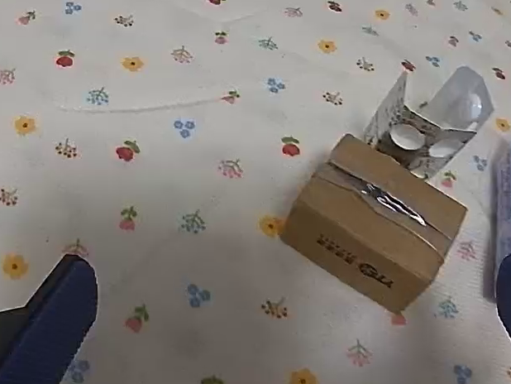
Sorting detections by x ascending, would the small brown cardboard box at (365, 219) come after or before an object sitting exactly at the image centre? after
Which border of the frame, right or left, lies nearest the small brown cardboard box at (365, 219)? right
